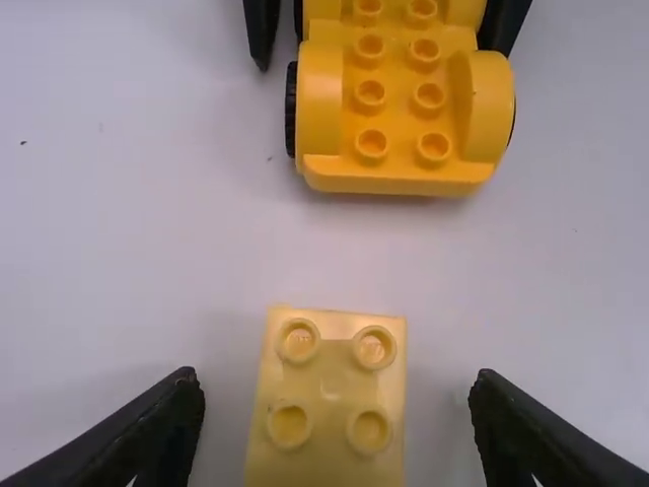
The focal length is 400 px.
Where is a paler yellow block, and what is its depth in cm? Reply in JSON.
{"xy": [328, 416], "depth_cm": 8.2}
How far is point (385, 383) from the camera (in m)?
0.085
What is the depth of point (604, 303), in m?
0.116
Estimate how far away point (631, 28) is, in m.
0.154
